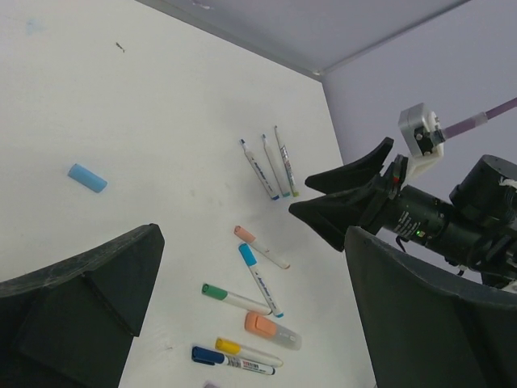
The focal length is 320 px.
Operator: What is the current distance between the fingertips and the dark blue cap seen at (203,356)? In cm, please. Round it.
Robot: Distance is 24 centimeters.
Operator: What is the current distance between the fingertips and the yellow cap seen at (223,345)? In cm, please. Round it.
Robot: Distance is 26 centimeters.
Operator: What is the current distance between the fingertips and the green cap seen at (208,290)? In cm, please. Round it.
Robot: Distance is 24 centimeters.
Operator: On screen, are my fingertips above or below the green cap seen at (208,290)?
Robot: In the picture, the fingertips are above the green cap seen at (208,290).
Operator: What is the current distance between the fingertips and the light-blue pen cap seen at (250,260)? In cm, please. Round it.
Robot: Distance is 29 centimeters.
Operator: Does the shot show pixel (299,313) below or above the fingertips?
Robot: In the shot, pixel (299,313) is below the fingertips.
